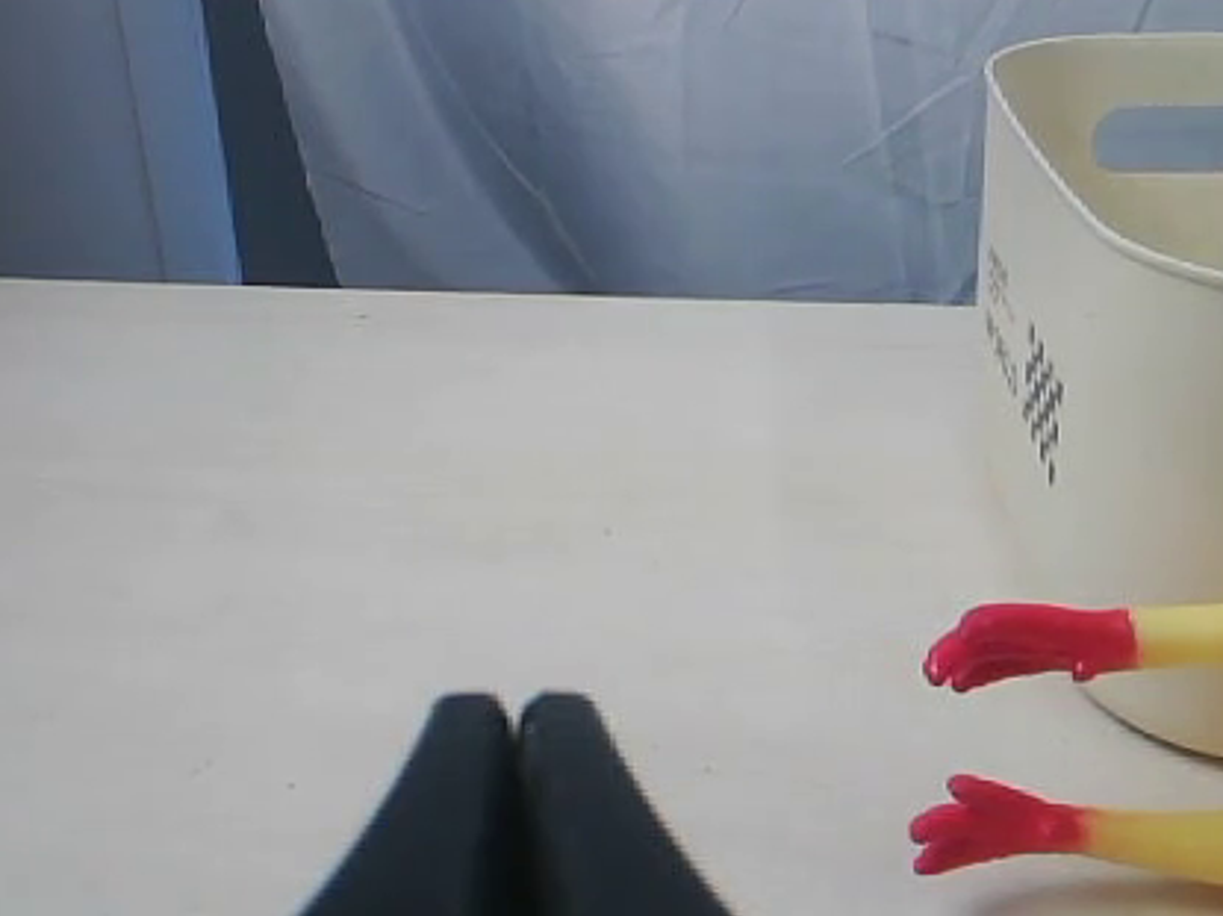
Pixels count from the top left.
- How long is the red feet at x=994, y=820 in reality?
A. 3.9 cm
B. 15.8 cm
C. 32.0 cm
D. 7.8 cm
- A
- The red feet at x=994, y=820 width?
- 1.7 cm.
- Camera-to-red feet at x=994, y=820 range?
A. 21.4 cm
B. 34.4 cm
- B
